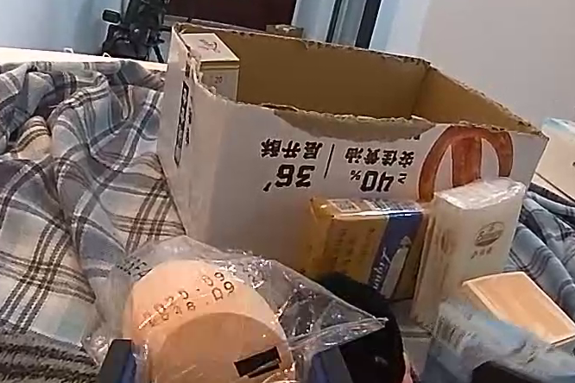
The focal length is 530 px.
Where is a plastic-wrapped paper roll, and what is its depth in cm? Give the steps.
Location: (221, 360)
Endpoints: (148, 375), (275, 316)
Size in pixels = sqrt((275 - 148)^2 + (375 - 316)^2) = 140 px
Physical size: about 3.2 cm
Depth = focal length * physical size / size in pixels = 530 * 3.2 / 140 = 12.1 cm
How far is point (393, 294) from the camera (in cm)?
27.0
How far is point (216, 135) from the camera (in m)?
0.23
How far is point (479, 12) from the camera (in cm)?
143.1
